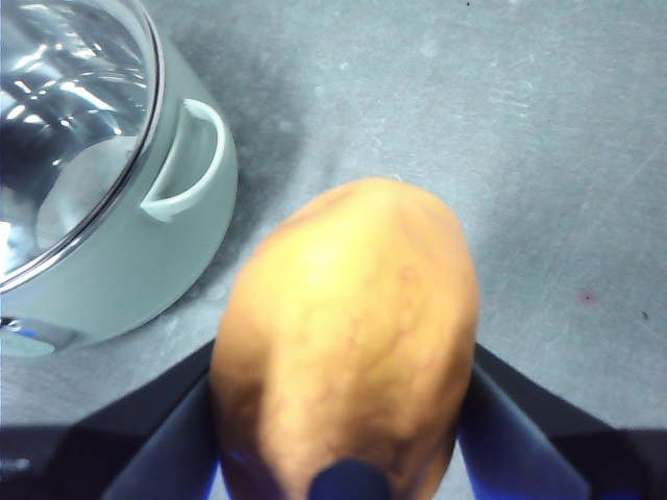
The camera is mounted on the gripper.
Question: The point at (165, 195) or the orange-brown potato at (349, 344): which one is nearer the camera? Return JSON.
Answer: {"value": "orange-brown potato at (349, 344)"}

